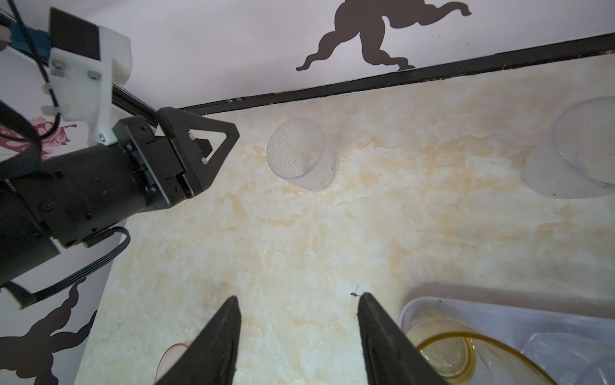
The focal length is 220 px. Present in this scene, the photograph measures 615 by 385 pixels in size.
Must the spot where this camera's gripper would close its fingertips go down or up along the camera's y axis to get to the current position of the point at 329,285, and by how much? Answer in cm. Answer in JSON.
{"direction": "down", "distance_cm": 8.1}

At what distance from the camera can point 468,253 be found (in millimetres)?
245

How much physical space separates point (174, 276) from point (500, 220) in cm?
50.3

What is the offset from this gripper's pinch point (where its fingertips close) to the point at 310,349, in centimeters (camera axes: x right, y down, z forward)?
(1.6, 15.3, 18.6)

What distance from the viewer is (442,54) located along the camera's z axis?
1.069 ft

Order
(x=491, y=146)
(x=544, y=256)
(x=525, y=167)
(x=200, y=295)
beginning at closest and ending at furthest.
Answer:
(x=544, y=256) < (x=525, y=167) < (x=491, y=146) < (x=200, y=295)

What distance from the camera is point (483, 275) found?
9.23 inches

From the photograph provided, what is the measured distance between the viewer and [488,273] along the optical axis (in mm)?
233

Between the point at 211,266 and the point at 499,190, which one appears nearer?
the point at 499,190

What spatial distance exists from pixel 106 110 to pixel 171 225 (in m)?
0.33

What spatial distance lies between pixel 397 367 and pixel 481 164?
0.955 feet

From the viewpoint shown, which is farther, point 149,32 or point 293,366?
point 149,32

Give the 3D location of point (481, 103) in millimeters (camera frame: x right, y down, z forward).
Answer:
(240, -97, 283)

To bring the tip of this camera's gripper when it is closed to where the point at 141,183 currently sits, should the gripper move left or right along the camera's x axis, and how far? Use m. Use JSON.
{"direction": "left", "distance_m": 0.121}

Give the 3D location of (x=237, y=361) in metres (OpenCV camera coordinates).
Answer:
(-0.088, 0.243, 0.313)

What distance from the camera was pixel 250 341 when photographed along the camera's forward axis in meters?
0.31

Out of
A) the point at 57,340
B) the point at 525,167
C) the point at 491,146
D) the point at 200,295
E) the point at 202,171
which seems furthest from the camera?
the point at 57,340

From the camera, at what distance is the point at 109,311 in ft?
1.46

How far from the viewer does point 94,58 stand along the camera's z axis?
0.16 m

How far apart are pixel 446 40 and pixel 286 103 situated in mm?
265

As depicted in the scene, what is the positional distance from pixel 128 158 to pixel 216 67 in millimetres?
333

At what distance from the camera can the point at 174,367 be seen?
0.06m

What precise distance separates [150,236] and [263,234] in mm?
281

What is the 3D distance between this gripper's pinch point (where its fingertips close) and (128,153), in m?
0.16

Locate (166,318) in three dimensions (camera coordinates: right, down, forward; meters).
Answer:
(-0.237, 0.227, 0.385)

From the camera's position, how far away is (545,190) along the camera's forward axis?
22.3 centimetres
